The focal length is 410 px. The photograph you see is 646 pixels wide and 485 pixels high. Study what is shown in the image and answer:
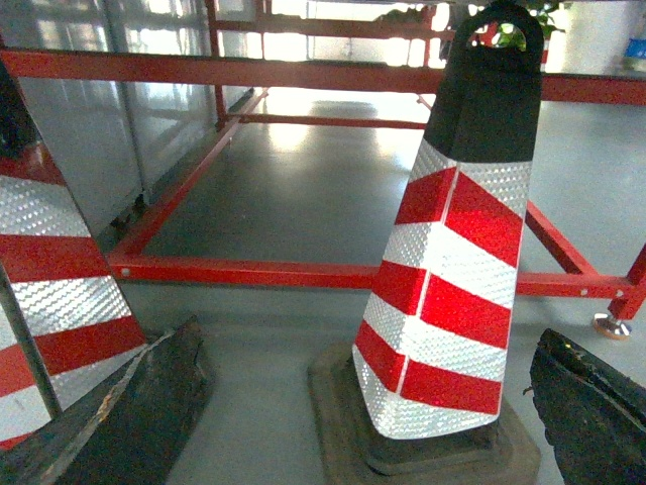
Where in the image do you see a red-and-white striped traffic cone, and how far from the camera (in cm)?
(454, 273), 50.3 cm

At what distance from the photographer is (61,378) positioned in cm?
49.4

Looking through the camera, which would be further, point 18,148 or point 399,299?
point 399,299

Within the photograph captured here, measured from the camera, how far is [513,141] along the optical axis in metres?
0.449

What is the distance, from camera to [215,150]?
1644mm

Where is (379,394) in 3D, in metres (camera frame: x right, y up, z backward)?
(0.069, -0.214, -0.615)

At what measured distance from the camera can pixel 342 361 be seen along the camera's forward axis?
0.835 m

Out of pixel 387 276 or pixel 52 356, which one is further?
pixel 387 276

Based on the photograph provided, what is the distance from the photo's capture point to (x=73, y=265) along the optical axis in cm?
52.9

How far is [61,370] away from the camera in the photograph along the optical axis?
49.6 centimetres

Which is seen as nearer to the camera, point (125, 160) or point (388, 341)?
point (388, 341)

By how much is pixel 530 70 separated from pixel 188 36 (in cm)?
163.1

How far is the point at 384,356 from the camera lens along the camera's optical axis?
1.990 ft

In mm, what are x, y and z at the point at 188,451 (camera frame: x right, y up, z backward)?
(-242, -333, -682)

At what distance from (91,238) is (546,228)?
1087 mm

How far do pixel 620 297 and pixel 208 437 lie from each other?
92.1 centimetres

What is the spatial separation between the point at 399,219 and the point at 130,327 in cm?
43.6

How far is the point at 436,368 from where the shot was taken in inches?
22.23
